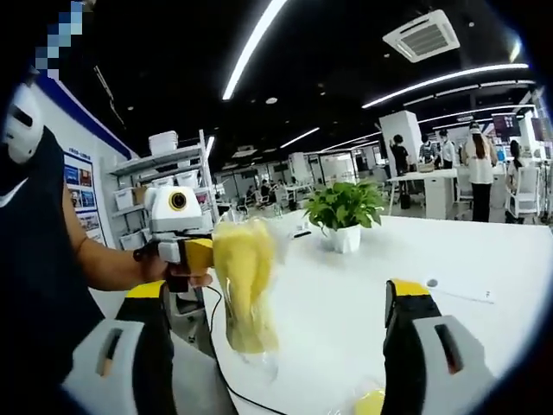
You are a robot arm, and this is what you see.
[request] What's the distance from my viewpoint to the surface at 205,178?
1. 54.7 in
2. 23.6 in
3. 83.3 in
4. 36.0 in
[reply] 3. 83.3 in
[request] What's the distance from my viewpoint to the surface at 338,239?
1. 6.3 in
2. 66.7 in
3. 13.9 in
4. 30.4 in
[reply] 4. 30.4 in
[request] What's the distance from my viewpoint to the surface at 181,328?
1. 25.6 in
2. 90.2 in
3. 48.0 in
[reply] 3. 48.0 in
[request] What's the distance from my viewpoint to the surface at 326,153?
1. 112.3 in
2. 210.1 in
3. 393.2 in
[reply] 2. 210.1 in
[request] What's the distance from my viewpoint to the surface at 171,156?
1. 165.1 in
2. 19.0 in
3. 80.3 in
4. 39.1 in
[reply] 3. 80.3 in
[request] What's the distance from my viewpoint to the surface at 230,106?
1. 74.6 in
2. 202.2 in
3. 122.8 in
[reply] 3. 122.8 in
